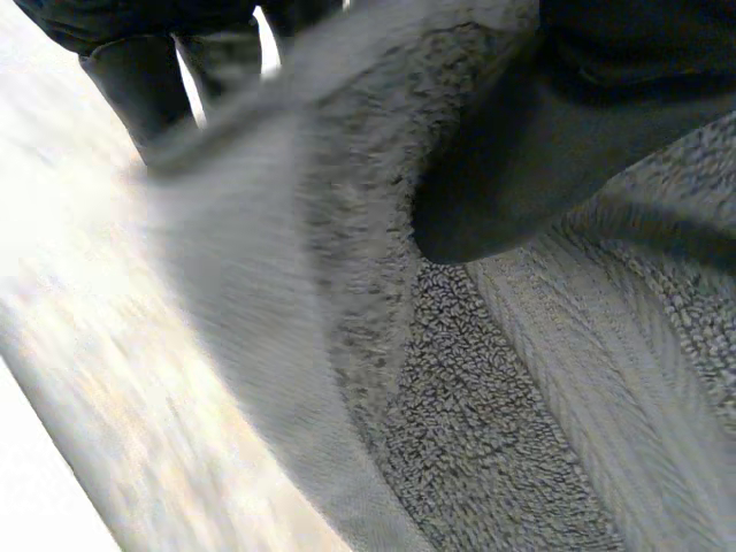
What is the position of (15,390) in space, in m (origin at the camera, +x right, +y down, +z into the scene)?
(-0.407, 0.127, 0.515)

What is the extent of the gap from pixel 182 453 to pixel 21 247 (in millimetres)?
316

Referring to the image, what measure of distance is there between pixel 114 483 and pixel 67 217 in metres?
0.31

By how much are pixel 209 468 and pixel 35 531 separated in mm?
198

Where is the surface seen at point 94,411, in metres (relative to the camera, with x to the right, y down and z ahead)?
(-0.312, 0.150, 0.510)

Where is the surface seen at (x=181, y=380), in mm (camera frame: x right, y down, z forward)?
(-213, 114, 509)

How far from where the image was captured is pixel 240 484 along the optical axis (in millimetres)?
491

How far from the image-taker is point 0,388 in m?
0.52

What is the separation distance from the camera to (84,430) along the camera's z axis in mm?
507

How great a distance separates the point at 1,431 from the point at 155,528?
20.8 centimetres

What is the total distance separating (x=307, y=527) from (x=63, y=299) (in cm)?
38.4

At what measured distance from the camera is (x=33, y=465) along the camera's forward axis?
1.650ft

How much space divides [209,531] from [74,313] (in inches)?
11.56

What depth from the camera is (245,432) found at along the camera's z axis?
0.50m

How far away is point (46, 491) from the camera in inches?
19.57

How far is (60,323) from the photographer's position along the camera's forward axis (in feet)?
1.72

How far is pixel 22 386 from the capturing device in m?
0.52

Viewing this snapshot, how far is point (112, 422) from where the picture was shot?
19.96 inches
